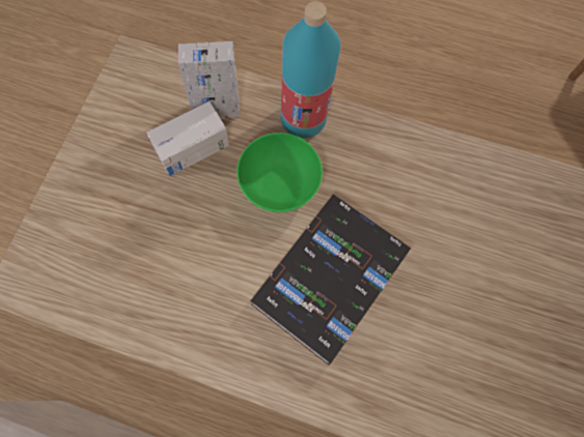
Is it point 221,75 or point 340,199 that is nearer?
point 221,75

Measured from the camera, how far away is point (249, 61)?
181.5 cm

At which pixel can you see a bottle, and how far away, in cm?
[308, 73], 81.6 cm

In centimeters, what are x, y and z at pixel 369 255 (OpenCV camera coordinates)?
(12.9, 6.1, 92.6)

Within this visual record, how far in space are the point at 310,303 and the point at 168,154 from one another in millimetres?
348

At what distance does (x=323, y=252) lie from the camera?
92.5 cm

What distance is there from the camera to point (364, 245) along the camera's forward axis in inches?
36.63

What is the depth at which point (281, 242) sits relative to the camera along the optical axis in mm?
964

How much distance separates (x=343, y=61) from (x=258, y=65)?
287mm

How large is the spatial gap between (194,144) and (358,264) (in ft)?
1.136

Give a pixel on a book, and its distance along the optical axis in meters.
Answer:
[330, 278], 0.912 meters

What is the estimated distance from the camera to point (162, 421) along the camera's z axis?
1466 millimetres

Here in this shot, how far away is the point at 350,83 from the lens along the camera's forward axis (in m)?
1.801

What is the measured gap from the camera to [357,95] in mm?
1787

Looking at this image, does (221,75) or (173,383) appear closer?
(221,75)

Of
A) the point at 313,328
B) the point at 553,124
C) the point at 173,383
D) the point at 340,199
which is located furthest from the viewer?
the point at 553,124

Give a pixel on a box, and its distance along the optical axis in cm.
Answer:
(189, 138), 94.1 cm

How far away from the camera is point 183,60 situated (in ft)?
2.803

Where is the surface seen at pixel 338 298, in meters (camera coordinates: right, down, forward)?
(0.075, 0.130, 0.902)

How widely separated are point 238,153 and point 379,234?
0.977 ft
